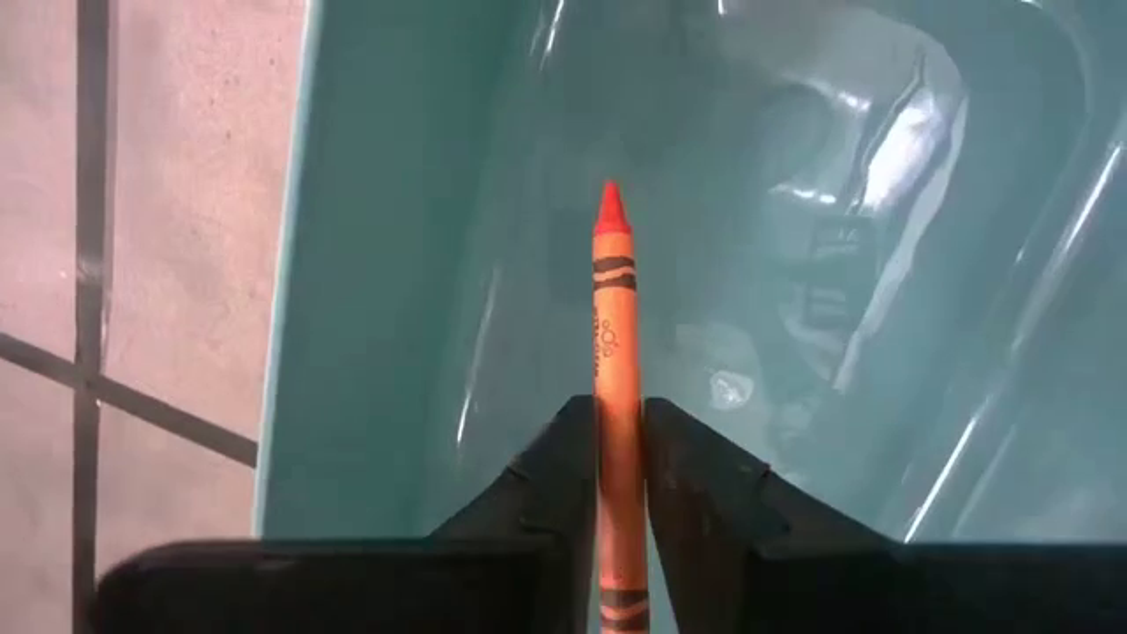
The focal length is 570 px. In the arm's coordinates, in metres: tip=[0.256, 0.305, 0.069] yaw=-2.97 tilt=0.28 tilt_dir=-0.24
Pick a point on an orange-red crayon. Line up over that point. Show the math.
Orange-red crayon: pixel (610, 381)
Spot straight below the gripper: (658, 337)
Error right in the picture ≈ -0.001 m
Error up in the picture ≈ 0.009 m (measured parallel to the ground, though from here the point appears below the landing spot)
Picture right, in the arm's axes = (cos(yaw), sin(yaw)) = (cos(-2.97), sin(-2.97)) = (-0.985, -0.171)
Picture up, in the arm's axes = (-sin(yaw), cos(yaw)) = (0.171, -0.985)
Move = error right × picture right + error up × picture up = -0.001 × (-0.985, -0.171) + 0.009 × (0.171, -0.985) = (0.003, -0.009) m
New position = tip + move = (0.256, 0.305) + (0.003, -0.009) = (0.259, 0.296) m
Length of the move = √(0.003² + (-0.009)²) = 0.009 m
Already lined up (within 0.02 m)? 0.009 < 0.02, so yes
